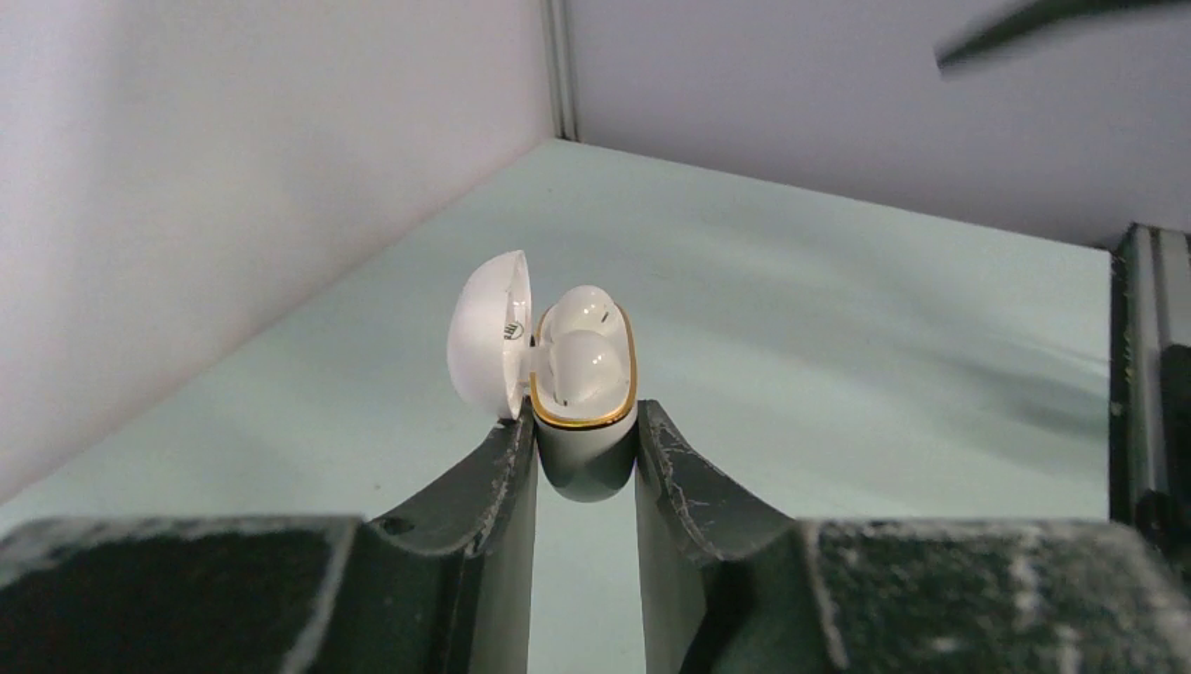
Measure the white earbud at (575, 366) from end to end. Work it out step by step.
True size ≈ 1.4 cm
Edge pixels: (553, 376), (614, 351)
Size in pixels = sqrt((614 - 553)^2 + (376 - 351)^2) = 66 px
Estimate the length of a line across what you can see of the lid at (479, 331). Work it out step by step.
True size ≈ 1.8 cm
Edge pixels: (450, 329), (528, 336)
Size in pixels = sqrt((528 - 450)^2 + (336 - 329)^2) = 78 px
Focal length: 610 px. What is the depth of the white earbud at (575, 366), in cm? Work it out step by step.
Distance = focal length * true size / size in pixels = 610 * 1.4 / 66 = 12.9 cm
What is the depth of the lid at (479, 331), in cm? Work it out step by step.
Distance = focal length * true size / size in pixels = 610 * 1.8 / 78 = 14.1 cm
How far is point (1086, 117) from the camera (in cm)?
61.5
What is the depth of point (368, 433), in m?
0.494
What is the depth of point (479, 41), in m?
0.759
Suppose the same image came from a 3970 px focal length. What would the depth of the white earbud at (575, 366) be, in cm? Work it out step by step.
Distance = focal length * true size / size in pixels = 3970 * 1.4 / 66 = 84.2 cm
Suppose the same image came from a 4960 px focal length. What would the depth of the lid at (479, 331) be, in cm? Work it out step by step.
Distance = focal length * true size / size in pixels = 4960 * 1.8 / 78 = 114.5 cm
